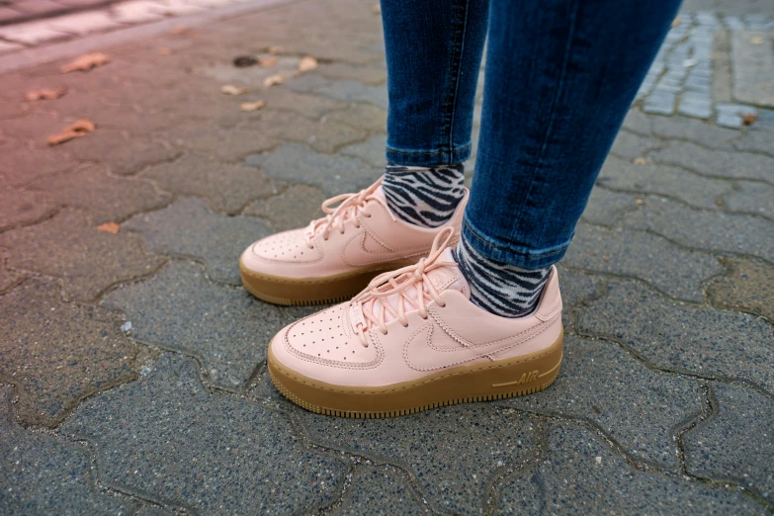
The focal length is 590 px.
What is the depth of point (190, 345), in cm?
60.0
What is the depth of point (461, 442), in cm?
50.3
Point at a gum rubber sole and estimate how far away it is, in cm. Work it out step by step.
Pixel: (424, 388)
Opposite edges: (288, 397), (558, 374)
Apparent span = √((558 − 288)² + (397 − 374)²) = 271 px
True span ≈ 23.9 cm
Distance from the camera = focal length × true span ÷ apparent span = 590 × 23.9 ÷ 271 = 52.0 cm
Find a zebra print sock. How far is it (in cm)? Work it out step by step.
Pixel: (500, 283)
Opposite edges: (454, 257), (537, 302)
Apparent span = √((537 − 454)² + (302 − 257)²) = 94 px
True span ≈ 7.8 cm
Distance from the camera = focal length × true span ÷ apparent span = 590 × 7.8 ÷ 94 = 49.0 cm
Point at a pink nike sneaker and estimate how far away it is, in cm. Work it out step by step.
Pixel: (416, 345)
Opposite edges: (268, 363), (560, 329)
Apparent span = √((560 − 268)² + (363 − 329)²) = 294 px
True span ≈ 25.7 cm
Distance from the camera = focal length × true span ÷ apparent span = 590 × 25.7 ÷ 294 = 51.6 cm
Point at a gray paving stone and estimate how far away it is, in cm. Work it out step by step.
Pixel: (202, 448)
Opposite edges: (79, 410), (340, 487)
Apparent span = √((340 − 79)² + (487 − 410)²) = 272 px
True span ≈ 22.9 cm
Distance from the camera = focal length × true span ÷ apparent span = 590 × 22.9 ÷ 272 = 49.7 cm
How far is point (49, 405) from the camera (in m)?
0.539
